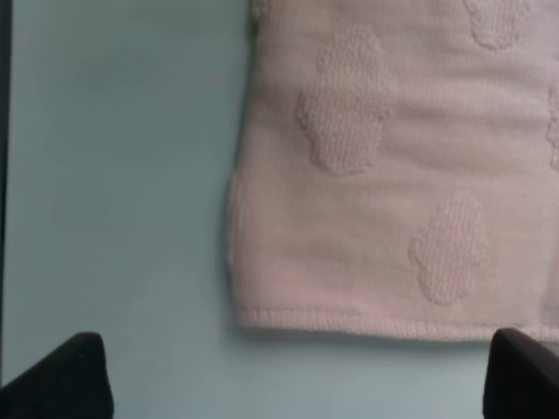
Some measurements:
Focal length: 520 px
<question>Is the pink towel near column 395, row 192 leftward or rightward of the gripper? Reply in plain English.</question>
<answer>The pink towel lies to the gripper's right.</answer>
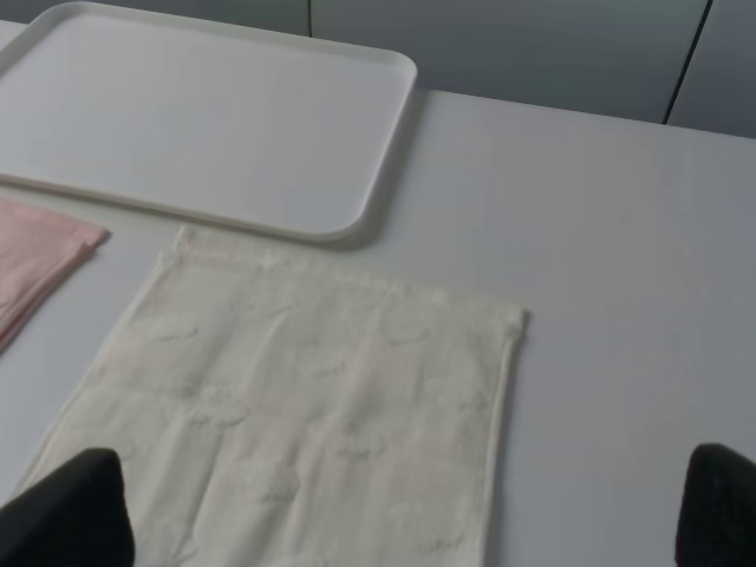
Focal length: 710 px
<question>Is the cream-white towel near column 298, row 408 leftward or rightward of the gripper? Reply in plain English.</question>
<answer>The cream-white towel lies to the gripper's left.</answer>
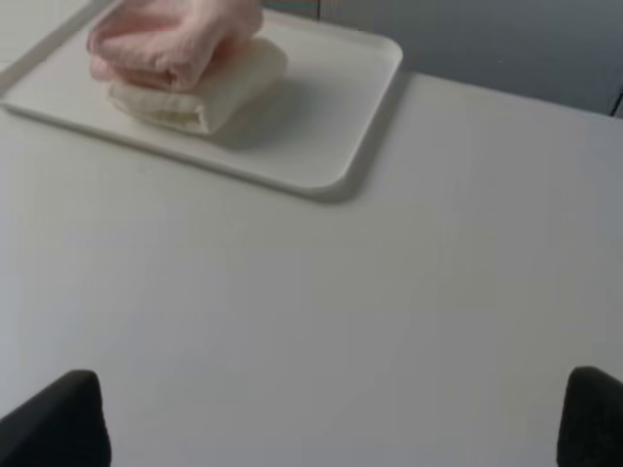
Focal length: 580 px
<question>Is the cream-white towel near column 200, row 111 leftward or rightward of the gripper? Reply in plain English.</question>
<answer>The cream-white towel lies to the gripper's left.</answer>
